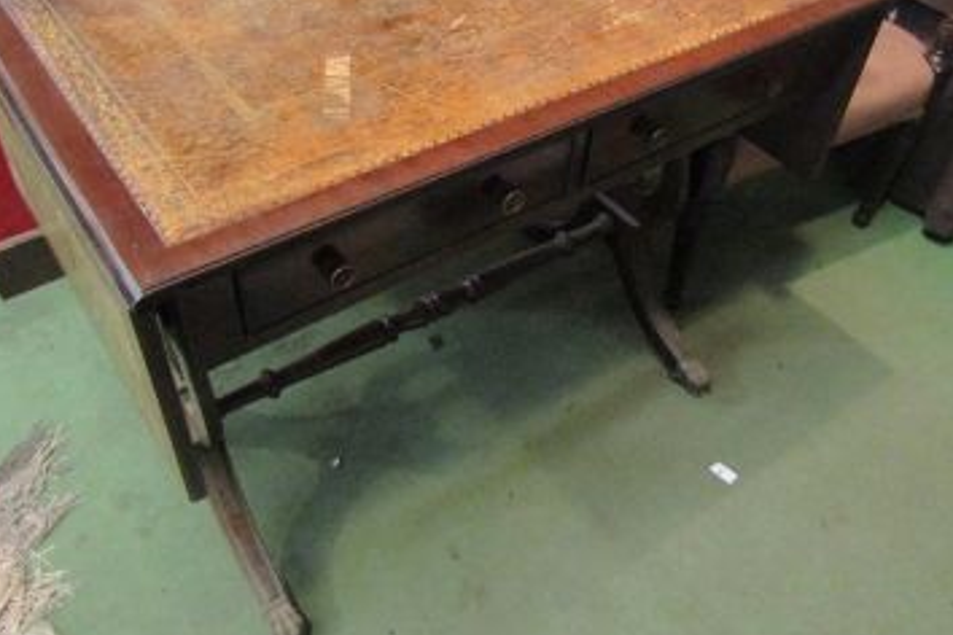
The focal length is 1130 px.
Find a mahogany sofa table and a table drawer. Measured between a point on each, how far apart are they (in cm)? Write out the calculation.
Mahogany sofa table: at (391, 111), depth ≈ 108.3 cm
Table drawer: at (397, 235), depth ≈ 109.7 cm
Offset in the image plane ≈ 11.9 cm
Depth offset = 109.7 - 108.3 = 1.4 cm
Total distance = sqrt(offset in the image plane^2 + depth offset^2) = sqrt(11.9^2 + 1.4^2) = 12.0 cm
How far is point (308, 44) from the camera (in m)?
1.163
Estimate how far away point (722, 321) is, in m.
1.846
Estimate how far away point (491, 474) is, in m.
1.594
